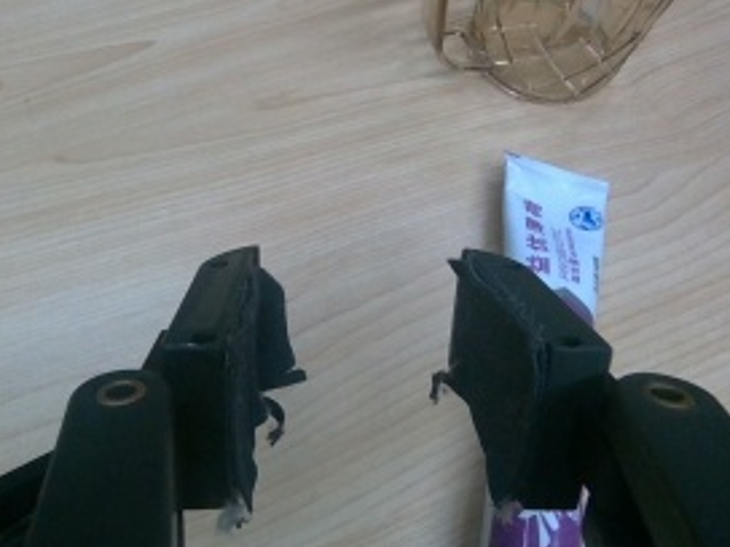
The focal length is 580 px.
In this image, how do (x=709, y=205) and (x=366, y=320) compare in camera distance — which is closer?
(x=366, y=320)

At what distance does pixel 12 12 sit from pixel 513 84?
0.790 ft

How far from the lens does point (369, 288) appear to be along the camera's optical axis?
228 mm

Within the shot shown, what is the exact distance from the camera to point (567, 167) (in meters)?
0.26

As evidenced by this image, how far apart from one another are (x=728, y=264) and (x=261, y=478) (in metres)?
0.20

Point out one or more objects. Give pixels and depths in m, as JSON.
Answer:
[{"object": "mug", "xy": [554, 22], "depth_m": 0.240}, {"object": "tube", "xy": [548, 261], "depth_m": 0.218}]

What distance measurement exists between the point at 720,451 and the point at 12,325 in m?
0.22

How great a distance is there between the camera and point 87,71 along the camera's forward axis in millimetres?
255

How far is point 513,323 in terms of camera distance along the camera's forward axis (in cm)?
8.6

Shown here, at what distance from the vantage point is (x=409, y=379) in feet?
0.71

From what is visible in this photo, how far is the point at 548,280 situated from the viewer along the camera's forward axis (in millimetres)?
213

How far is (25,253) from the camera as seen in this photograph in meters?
0.22

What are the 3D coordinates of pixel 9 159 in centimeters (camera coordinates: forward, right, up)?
(23.3, -15.2, 4.9)

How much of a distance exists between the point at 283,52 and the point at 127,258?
4.86 inches

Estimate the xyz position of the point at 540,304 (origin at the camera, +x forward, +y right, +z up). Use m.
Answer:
(0.090, 0.026, -0.005)

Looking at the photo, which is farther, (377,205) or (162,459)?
(377,205)

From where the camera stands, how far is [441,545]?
0.19m

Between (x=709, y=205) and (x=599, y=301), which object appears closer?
(x=599, y=301)
